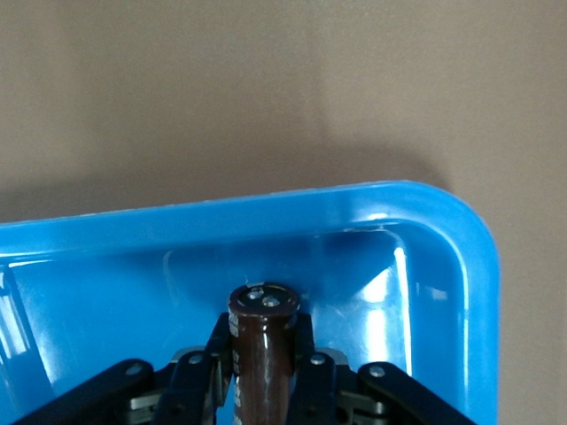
Looking at pixel x=5, y=128 and pixel x=7, y=251, what sits nearer the lens is pixel x=7, y=251.
From the lens, pixel x=383, y=106 is about 5 inches away.
The nearer to the camera, of pixel x=170, y=174 and pixel x=248, y=209, is pixel x=248, y=209.
A straight line from pixel x=183, y=109 to pixel x=93, y=50 would be 2 inches long.
Pixel x=183, y=109 appears at a camera distance of 6 inches.
